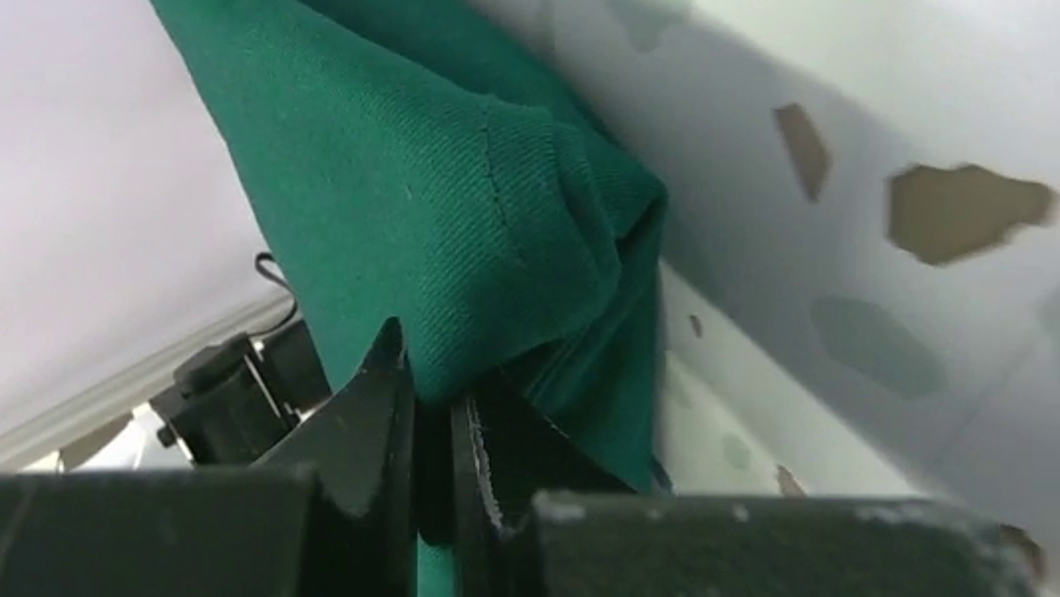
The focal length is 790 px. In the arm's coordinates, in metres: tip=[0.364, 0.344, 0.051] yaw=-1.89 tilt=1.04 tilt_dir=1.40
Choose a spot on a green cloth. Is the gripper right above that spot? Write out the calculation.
Green cloth: at (434, 184)
Where the gripper would land: (604, 237)
Error right in the picture ≈ 0.000 m
Error up in the picture ≈ 0.046 m
Picture right, in the arm's axes = (cos(yaw), sin(yaw)) = (cos(-1.89), sin(-1.89)) = (-0.314, -0.949)
Picture up, in the arm's axes = (-sin(yaw), cos(yaw)) = (0.949, -0.314)
Move = error right × picture right + error up × picture up = 0.000 × (-0.314, -0.949) + 0.046 × (0.949, -0.314) = (0.044, -0.014) m
Target = tip + move = (0.364, 0.344) + (0.044, -0.014) = (0.408, 0.330) m
Distance to move = √(0.044² + (-0.014)²) = 0.046 m
Lined up (within 0.02 m)? 0.046 ≥ 0.02, so no
